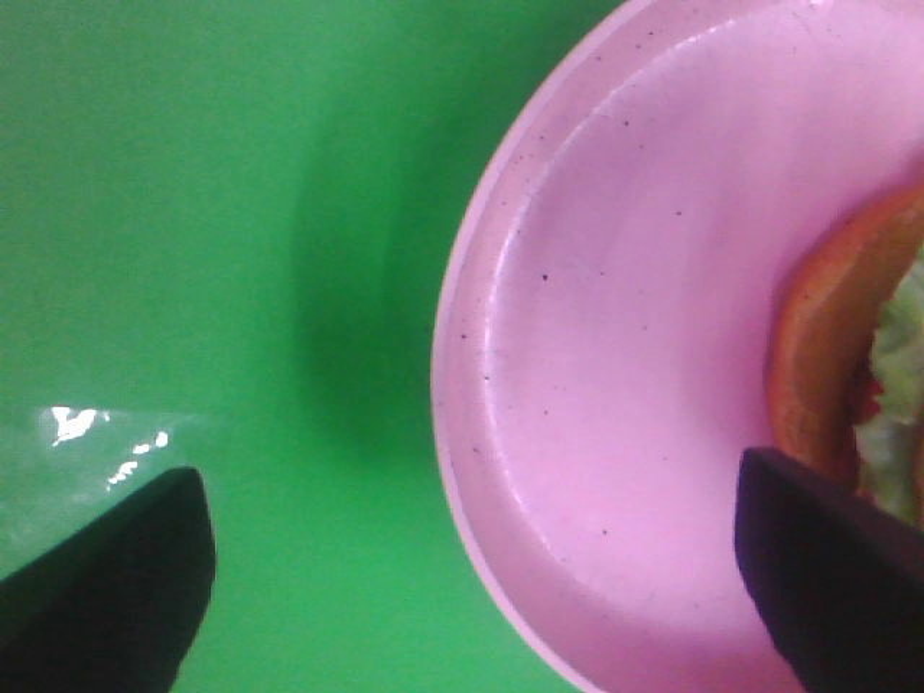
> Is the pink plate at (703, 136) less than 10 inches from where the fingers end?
yes
